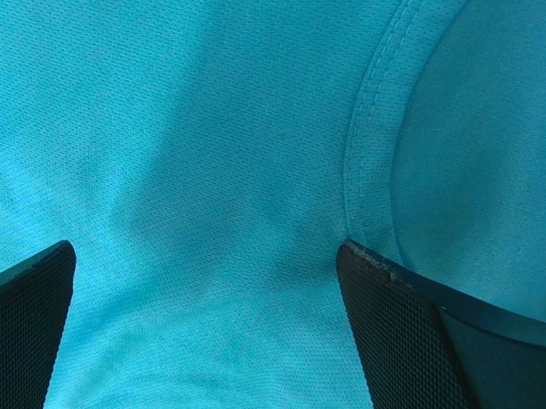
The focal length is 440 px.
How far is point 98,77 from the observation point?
135mm

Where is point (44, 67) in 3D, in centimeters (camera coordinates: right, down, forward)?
(-7.5, -4.5, 13.5)

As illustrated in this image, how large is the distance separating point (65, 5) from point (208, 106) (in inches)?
2.11

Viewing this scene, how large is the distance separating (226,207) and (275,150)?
27 millimetres

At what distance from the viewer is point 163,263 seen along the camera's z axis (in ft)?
0.546

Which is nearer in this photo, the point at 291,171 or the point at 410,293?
the point at 410,293

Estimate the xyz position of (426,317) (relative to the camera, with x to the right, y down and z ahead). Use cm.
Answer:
(3.1, 2.3, 9.5)

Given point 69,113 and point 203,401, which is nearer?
point 69,113

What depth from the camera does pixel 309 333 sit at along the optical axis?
17.4cm

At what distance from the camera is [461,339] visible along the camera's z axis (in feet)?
0.272

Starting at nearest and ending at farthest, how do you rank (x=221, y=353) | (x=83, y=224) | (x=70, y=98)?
(x=70, y=98) < (x=83, y=224) < (x=221, y=353)

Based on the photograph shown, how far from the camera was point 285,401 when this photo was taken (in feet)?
0.632

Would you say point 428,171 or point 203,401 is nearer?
point 428,171

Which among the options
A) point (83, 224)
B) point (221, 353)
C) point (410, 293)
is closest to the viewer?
point (410, 293)

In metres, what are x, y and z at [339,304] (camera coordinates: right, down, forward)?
(0.023, 0.037, 0.166)

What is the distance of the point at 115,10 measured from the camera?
0.126 metres

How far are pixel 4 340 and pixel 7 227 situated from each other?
9.3 centimetres

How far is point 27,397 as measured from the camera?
0.104 m

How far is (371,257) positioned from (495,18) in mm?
70

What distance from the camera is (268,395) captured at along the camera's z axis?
0.192 m

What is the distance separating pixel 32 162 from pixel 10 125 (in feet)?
0.050

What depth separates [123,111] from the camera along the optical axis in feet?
0.459

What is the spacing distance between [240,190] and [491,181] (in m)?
0.076
